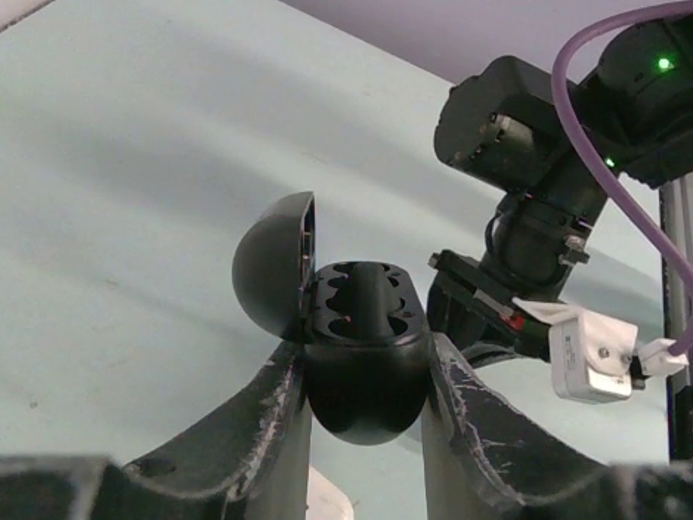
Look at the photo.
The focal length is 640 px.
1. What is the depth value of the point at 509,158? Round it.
37 centimeters
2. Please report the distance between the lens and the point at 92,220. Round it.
50 centimeters
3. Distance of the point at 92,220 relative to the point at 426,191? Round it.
32 centimeters
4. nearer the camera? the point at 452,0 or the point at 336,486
the point at 336,486
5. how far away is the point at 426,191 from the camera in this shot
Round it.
65 centimeters
